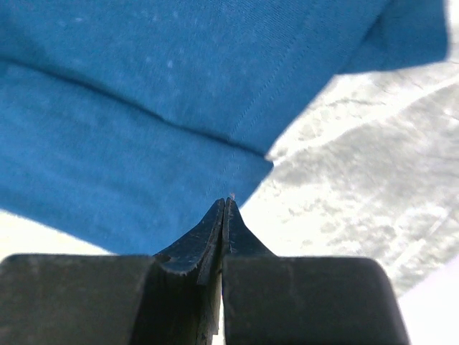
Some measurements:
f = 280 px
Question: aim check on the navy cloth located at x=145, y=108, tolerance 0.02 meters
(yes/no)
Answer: no

